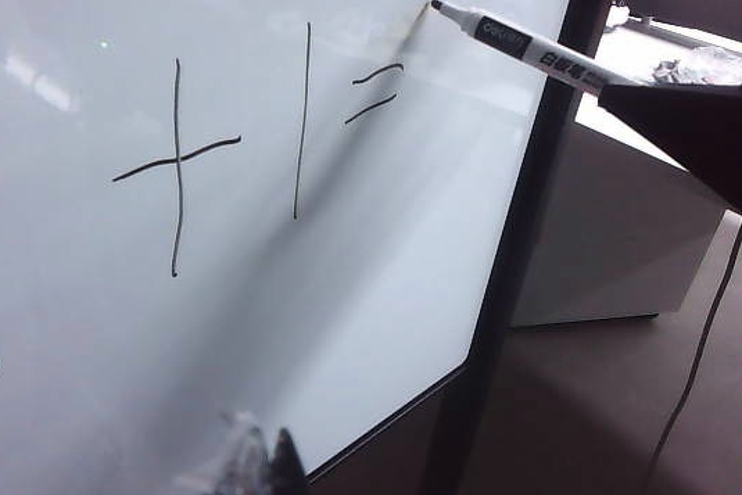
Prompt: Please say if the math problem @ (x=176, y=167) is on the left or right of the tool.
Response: left

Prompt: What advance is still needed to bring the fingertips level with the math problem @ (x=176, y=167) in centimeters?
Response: around 18.6 cm

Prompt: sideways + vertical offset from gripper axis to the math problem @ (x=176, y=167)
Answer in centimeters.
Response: 5.9 cm left, 4.3 cm down

